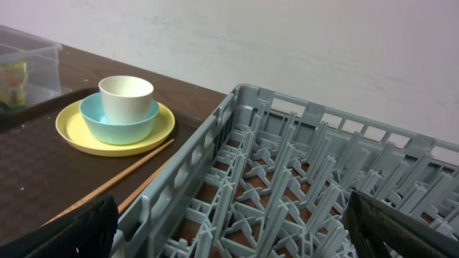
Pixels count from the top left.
The approach depth from the fingertips to the light blue bowl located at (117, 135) is about 9 in.
The approach depth from the fingertips to the chopstick located at (102, 188) is about 6 in.
The off-center distance of the light blue bowl from the gripper centerline is 7 in to the left.
